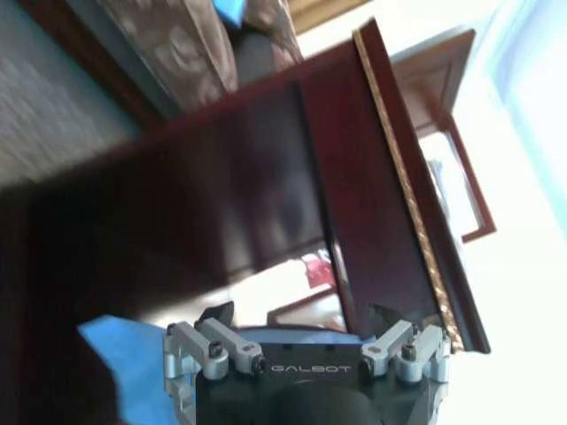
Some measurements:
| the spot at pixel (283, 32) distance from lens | 125.2 centimeters |
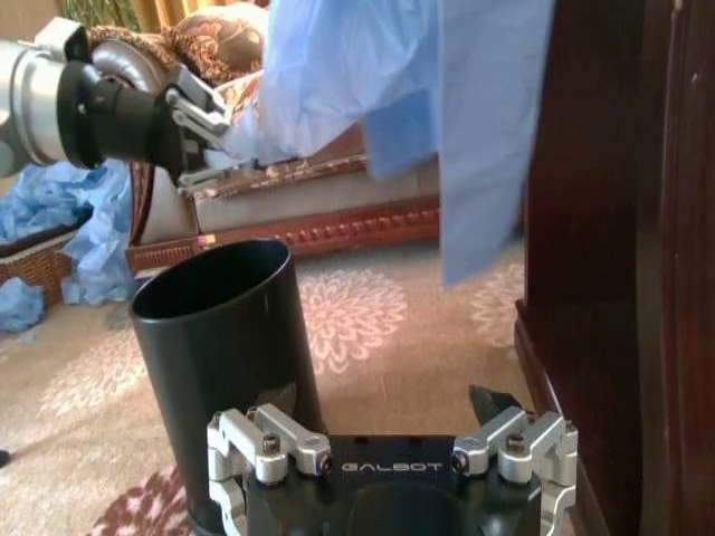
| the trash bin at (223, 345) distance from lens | 41.2 centimeters |
